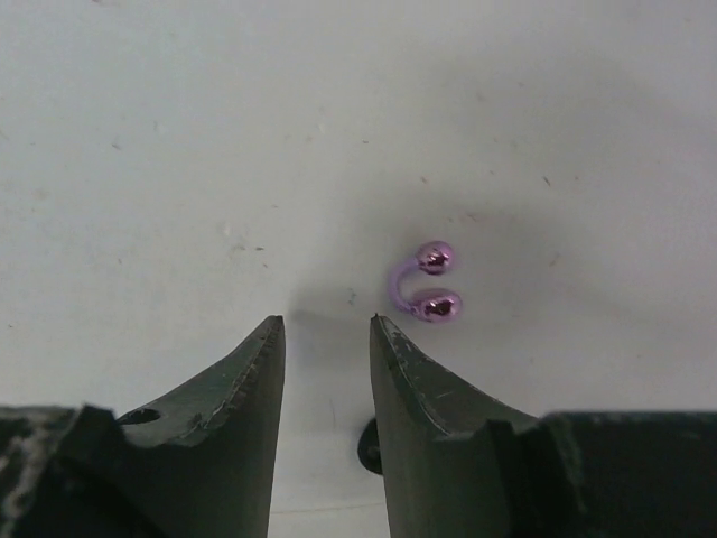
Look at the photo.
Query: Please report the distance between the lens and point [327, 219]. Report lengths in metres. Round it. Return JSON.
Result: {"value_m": 0.16}
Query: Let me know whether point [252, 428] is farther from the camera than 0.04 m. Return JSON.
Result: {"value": true}
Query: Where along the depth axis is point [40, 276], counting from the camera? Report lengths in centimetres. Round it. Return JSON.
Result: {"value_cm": 12}
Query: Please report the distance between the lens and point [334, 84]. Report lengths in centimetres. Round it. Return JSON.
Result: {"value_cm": 14}
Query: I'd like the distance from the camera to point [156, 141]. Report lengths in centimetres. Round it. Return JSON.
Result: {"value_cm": 12}
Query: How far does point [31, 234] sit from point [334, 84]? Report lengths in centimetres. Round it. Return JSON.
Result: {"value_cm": 9}
